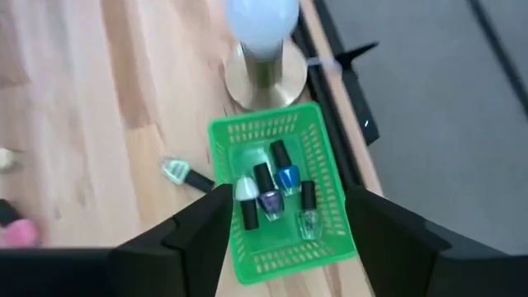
1. In the tool frame, what's the up-or-down component of the offset to the pink nail polish bottle seen at column 21, row 236 from the tool axis? I need it in centimetres. Roughly is fine. Leave out the unit. Count up as positive.
-12
2. Across and up/down, how far is the dark-capped nail polish bottle seen at column 270, row 197 from where the TCP is pointing? I need it in centimetres. Roughly is fine. Leave out the unit. Positive means left and up.
[0, -9]
3. Need the left-right offset of the pink nail polish bottle seen at column 21, row 236 wrt the fingertips. I need it in centimetres. Roughly is fine. Leave out the unit. Count left as positive.
26
4. What translation of the gripper, in its own frame, lands the fingertips on the green tray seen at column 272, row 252? I need it in centimetres. Roughly is fine. Leave out the unit. Positive means left and up and forward.
[0, -15, 13]
5. Teleop check — nudging the hand 7.7 centimeters forward, would it still be short of the black cap seen at column 283, row 162? True or false?
True.
